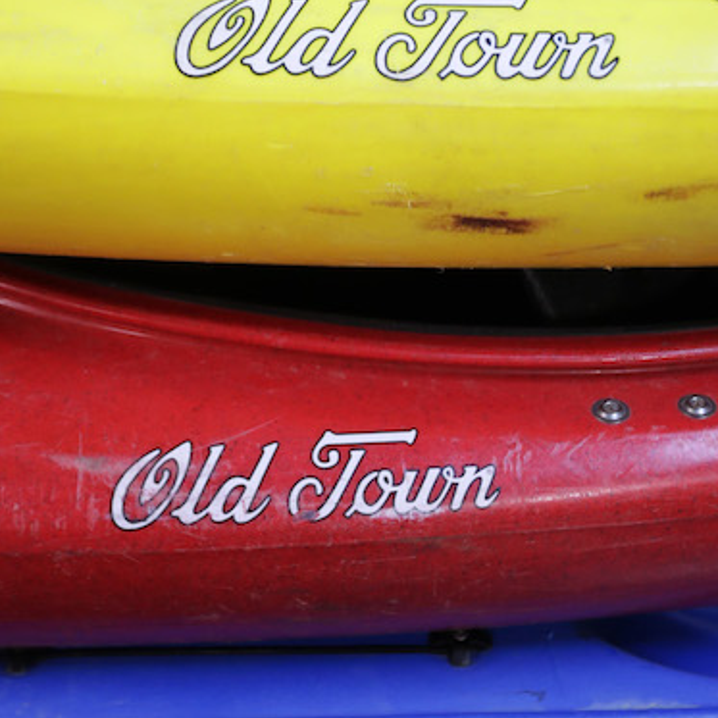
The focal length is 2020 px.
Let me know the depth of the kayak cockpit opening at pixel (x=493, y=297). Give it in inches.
62.1 inches.
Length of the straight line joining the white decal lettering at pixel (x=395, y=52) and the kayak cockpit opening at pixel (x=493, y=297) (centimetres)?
37.8 centimetres.
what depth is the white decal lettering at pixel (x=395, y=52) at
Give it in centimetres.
124.0 centimetres.
